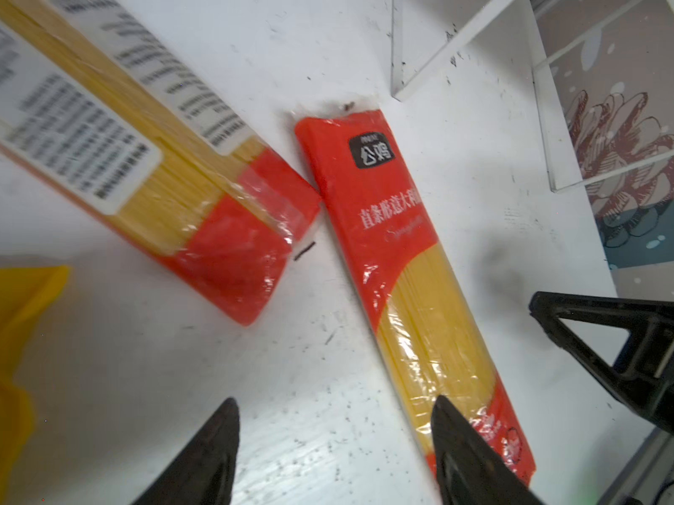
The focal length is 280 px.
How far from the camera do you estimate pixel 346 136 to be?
18.6cm

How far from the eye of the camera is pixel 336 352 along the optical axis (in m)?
0.183

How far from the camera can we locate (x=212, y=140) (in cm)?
13.8

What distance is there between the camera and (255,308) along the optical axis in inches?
5.77

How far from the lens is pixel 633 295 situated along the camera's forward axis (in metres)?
0.478

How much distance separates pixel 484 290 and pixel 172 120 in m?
0.275

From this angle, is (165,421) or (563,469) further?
(563,469)

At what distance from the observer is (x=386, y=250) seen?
0.185 meters

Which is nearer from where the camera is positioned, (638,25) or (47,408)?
(47,408)

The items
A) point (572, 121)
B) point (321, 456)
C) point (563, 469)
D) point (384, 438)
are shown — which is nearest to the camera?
point (321, 456)

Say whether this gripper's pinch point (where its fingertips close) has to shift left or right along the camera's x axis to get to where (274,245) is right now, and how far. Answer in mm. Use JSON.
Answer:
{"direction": "left", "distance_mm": 31}

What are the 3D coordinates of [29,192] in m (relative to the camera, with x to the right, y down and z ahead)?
(-0.135, -0.025, 0.123)

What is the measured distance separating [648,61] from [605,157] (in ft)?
0.450

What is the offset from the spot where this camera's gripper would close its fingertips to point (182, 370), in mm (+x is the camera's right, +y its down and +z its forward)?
(-74, 5, 44)

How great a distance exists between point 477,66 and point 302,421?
0.420 metres

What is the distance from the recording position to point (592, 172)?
0.514 metres

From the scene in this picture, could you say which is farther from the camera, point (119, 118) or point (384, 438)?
point (384, 438)

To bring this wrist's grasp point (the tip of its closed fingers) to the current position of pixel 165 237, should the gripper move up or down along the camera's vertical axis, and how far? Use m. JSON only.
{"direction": "up", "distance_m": 0.055}

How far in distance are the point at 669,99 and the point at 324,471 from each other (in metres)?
0.663

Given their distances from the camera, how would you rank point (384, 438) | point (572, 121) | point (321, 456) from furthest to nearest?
point (572, 121), point (384, 438), point (321, 456)

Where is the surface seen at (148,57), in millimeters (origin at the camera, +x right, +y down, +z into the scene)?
(-91, -88, 134)

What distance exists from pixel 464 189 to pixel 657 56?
450 mm

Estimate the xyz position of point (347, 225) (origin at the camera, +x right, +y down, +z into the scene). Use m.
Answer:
(0.007, -0.016, 0.179)

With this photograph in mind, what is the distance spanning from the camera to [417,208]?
0.677ft

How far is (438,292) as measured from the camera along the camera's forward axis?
0.198 m

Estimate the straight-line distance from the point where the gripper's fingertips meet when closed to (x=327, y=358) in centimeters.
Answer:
8.4
